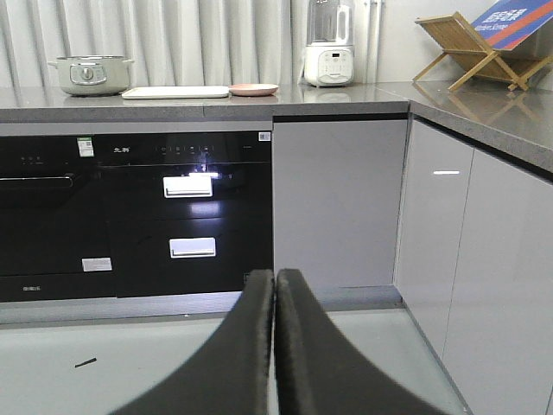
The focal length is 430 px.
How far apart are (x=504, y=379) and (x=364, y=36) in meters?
1.50

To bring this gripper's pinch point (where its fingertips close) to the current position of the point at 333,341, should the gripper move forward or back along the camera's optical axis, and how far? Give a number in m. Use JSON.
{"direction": "back", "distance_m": 0.040}

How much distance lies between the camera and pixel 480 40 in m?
1.52

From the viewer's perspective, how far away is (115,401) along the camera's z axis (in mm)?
1299

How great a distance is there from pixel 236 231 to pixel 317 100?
54.9 cm

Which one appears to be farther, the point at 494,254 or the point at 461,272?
the point at 461,272

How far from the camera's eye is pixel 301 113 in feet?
4.66

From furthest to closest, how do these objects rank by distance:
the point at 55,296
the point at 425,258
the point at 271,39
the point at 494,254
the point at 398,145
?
the point at 271,39 → the point at 55,296 → the point at 398,145 → the point at 425,258 → the point at 494,254

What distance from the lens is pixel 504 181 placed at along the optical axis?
0.92 metres

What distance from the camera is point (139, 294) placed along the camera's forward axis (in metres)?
1.63

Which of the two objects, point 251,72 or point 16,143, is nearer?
point 16,143

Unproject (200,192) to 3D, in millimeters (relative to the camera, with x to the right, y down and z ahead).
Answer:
(-266, -5, 1507)

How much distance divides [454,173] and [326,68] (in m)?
0.84

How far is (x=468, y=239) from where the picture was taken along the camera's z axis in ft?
3.54

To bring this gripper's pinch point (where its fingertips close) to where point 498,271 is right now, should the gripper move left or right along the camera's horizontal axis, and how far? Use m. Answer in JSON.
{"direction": "right", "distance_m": 0.488}

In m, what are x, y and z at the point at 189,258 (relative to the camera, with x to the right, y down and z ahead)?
(-0.323, 0.239, 1.595)

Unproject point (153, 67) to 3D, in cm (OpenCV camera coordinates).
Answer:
(-56.2, -58.0, 196.6)

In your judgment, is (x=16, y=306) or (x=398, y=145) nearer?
(x=398, y=145)

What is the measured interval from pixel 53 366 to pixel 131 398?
1.112ft

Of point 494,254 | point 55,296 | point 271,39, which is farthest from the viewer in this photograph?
point 271,39

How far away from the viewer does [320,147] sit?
1.47 metres

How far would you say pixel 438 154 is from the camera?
1239 mm

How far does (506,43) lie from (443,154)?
2.060 ft

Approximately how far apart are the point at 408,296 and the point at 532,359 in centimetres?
70.5

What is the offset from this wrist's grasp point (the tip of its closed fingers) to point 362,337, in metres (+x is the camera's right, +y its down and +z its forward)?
(0.311, 0.491, 1.440)

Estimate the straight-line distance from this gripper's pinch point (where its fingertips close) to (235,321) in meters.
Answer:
0.03

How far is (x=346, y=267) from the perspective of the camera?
1.65 meters
